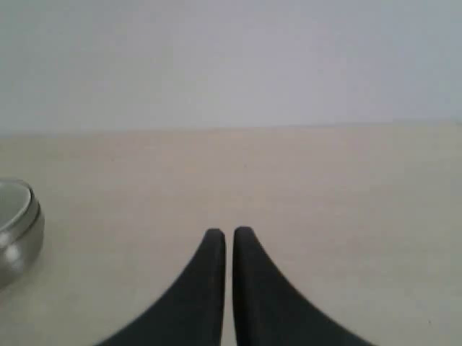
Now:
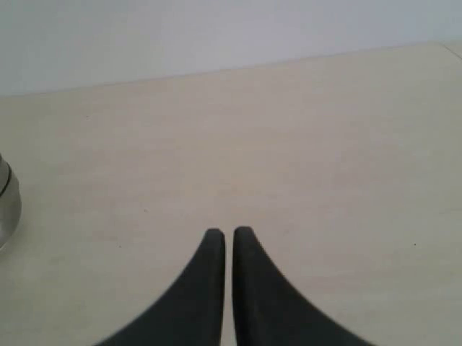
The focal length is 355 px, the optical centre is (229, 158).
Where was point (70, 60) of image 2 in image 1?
[105, 107]
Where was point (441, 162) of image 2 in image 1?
[456, 244]
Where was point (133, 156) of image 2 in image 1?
[153, 204]
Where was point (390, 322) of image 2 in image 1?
out of view
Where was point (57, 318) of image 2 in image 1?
out of view
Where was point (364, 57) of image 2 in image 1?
[382, 130]
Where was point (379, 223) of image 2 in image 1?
[392, 302]
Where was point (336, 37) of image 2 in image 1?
[356, 109]
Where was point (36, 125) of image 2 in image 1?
[64, 163]
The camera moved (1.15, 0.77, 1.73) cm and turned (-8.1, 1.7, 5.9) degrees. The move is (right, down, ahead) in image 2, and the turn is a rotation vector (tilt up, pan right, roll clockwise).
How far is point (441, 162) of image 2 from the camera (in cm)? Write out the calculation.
In image 1: (456, 244)
Lens distortion: small
Without the rotation = (456, 244) rotated by (8.1, -1.7, -5.9) degrees = (442, 169)
Disparity in y = 169 - 162 = 7 px, too small to triangulate
Depth ≈ 39.0 cm
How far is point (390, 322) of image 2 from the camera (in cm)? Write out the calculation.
In image 1: out of view, so can't triangulate
Depth ≈ 26.1 cm
